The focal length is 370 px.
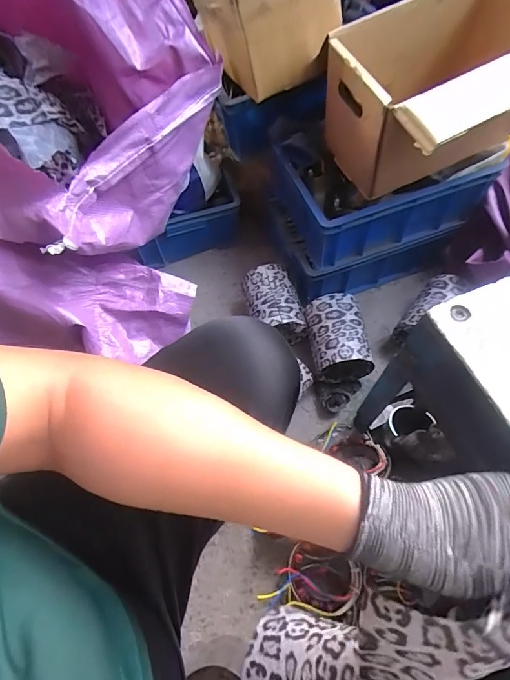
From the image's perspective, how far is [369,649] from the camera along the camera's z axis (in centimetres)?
27.2

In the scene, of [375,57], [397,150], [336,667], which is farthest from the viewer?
[375,57]

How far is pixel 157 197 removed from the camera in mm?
597

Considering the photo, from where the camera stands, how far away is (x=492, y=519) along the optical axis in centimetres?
22.6

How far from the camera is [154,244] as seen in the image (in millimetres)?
976

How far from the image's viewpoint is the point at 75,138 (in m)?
0.713

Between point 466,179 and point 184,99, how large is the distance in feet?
1.811

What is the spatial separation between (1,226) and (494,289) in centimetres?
61.7

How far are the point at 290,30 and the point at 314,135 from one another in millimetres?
205

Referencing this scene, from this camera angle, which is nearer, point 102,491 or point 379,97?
point 102,491

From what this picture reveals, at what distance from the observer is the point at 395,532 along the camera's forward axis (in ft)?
0.774

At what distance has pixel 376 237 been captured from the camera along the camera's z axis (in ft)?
2.563

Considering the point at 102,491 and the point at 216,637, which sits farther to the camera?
the point at 216,637

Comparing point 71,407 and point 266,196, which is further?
point 266,196

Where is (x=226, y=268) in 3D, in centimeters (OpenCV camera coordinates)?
(-8.0, -20.1, 104.2)

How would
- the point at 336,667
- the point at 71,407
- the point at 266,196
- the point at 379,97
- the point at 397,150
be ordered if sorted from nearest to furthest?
the point at 71,407 < the point at 336,667 < the point at 379,97 < the point at 397,150 < the point at 266,196

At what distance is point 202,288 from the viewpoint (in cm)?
102.9

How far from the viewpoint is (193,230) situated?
0.963 m

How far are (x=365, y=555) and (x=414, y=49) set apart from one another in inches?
34.06

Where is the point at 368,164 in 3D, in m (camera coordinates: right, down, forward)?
(0.203, -0.314, 0.669)

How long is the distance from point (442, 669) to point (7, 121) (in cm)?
85.9

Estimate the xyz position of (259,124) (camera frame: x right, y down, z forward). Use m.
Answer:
(0.009, -0.465, 0.807)

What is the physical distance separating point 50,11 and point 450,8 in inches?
25.71
